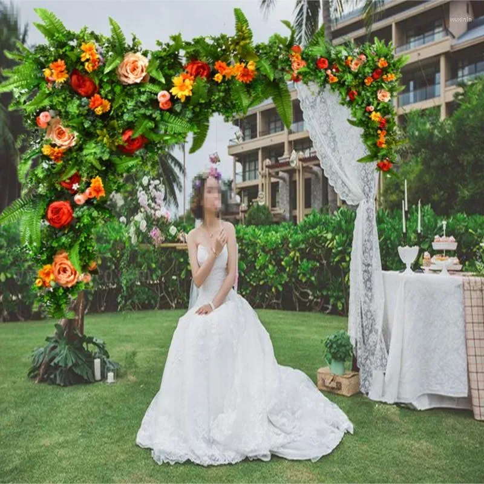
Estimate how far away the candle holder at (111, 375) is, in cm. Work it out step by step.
Edge pixels: (110, 365), (110, 383)
Real span ≈ 19.0 cm
Apparent span = 383 - 365 = 18 px
Focal length ≈ 490 px
Distance = focal length * real span / apparent span = 490 * 19.0 / 18 = 517.2 cm
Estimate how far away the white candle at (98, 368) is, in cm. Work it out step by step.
Edge pixels: (97, 358), (98, 381)
Real span ≈ 23.8 cm
Apparent span = sqrt((98 - 97)^2 + (381 - 358)^2) = 23 px
Distance = focal length * real span / apparent span = 490 * 23.8 / 23 = 507.0 cm
